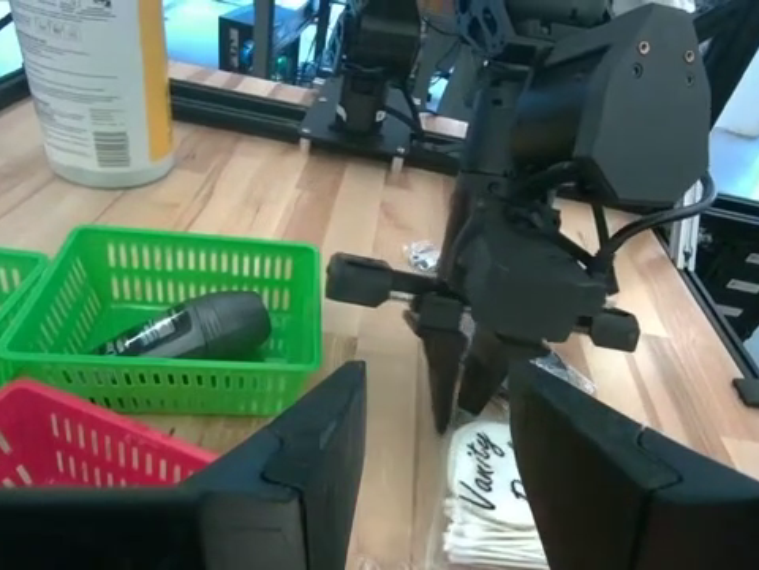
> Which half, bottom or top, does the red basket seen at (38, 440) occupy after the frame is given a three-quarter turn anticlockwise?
top
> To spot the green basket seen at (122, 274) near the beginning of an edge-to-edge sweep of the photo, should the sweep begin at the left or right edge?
left
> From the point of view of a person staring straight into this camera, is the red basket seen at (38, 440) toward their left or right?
right
